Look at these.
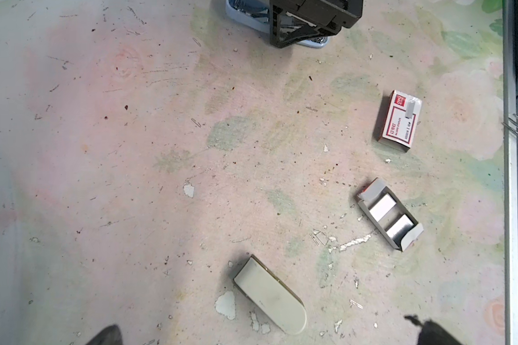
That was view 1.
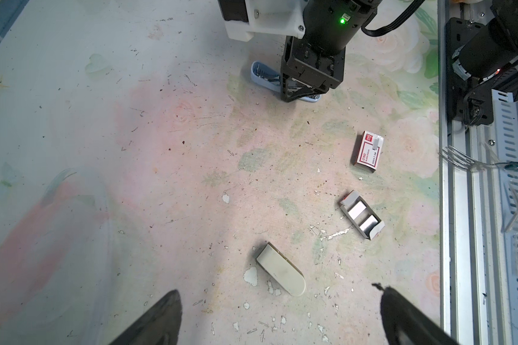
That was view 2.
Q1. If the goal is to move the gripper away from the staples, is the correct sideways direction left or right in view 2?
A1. Left.

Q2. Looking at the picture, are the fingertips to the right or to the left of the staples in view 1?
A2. Left.

